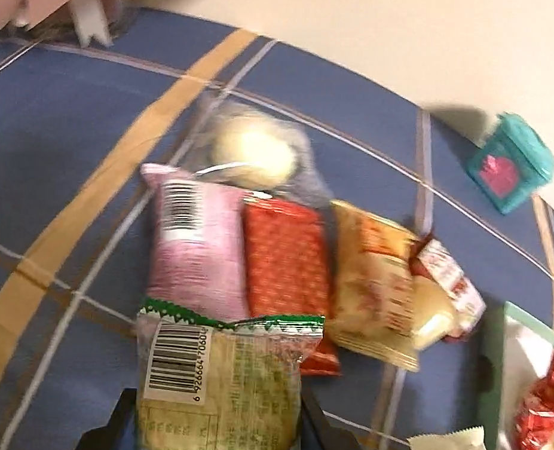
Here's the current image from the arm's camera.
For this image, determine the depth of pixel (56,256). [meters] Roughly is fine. 0.19 m
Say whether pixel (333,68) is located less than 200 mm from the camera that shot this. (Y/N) N
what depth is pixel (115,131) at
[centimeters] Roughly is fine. 27 cm
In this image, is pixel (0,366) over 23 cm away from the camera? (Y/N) N
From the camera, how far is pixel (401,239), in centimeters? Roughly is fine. 24 cm
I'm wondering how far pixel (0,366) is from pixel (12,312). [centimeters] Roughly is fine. 3 cm
